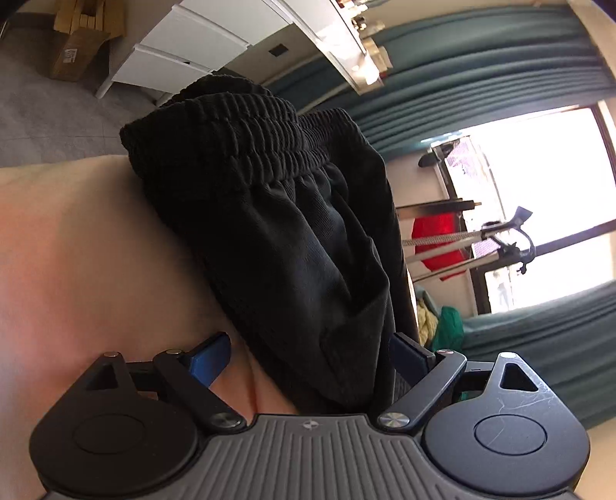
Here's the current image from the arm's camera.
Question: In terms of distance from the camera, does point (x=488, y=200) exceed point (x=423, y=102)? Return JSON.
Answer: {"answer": true}

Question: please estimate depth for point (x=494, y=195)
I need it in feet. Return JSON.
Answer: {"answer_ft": 5.2}

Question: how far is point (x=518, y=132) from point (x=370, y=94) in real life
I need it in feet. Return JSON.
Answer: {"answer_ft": 3.4}

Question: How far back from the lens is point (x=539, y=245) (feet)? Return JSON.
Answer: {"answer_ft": 4.8}

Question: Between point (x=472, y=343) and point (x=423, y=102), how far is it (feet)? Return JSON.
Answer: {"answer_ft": 4.8}

